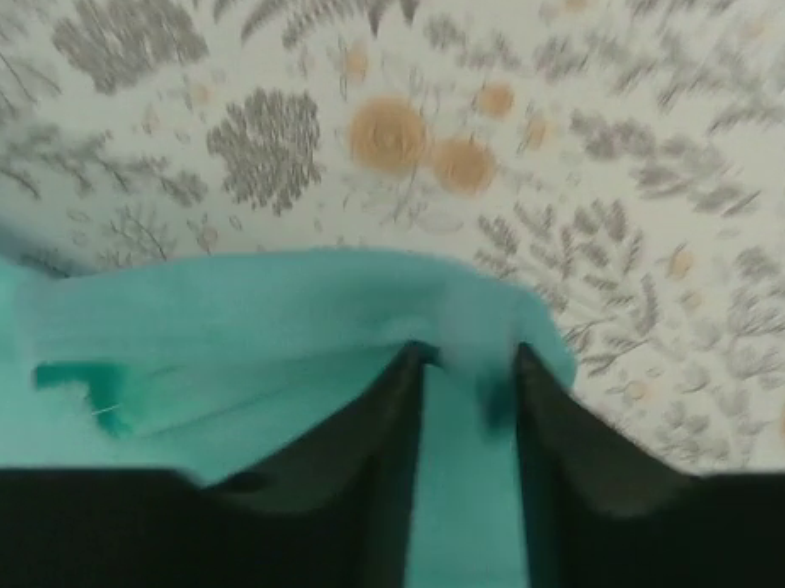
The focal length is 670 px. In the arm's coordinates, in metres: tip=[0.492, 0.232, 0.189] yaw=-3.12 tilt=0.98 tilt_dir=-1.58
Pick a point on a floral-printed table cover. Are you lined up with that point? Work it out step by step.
Floral-printed table cover: at (542, 70)
Where the gripper would land if lowered straight down: (453, 352)
Offset right in the picture ≈ 0.045 m
Offset up in the picture ≈ 0.144 m
Picture right, in the arm's axes = (cos(yaw), sin(yaw)) = (cos(-3.12), sin(-3.12)) = (-1.000, -0.022)
Picture up, in the arm's axes = (-sin(yaw), cos(yaw)) = (0.022, -1.000)
Move = offset right * picture right + offset up * picture up = 0.045 * (-1.000, -0.022) + 0.144 * (0.022, -1.000) = (-0.042, -0.145) m
Goal = tip + move = (0.492, 0.232) + (-0.042, -0.145) = (0.450, 0.087) m
Distance to move = sqrt((-0.042)^2 + (-0.145)^2) = 0.151 m
Lined up (within 0.02 m)? 0.151 >= 0.02, so no
